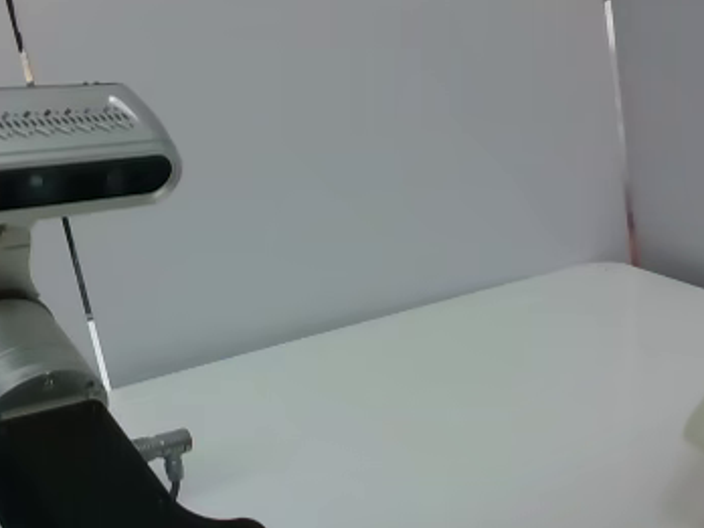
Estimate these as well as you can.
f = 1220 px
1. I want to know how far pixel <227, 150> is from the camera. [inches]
32.6 inches.
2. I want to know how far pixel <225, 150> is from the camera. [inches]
32.6 inches.
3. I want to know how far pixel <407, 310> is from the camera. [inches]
34.9 inches.
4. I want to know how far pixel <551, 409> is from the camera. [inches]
26.1 inches.
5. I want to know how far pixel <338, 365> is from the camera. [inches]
31.3 inches.
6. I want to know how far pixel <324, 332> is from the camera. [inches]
34.6 inches.
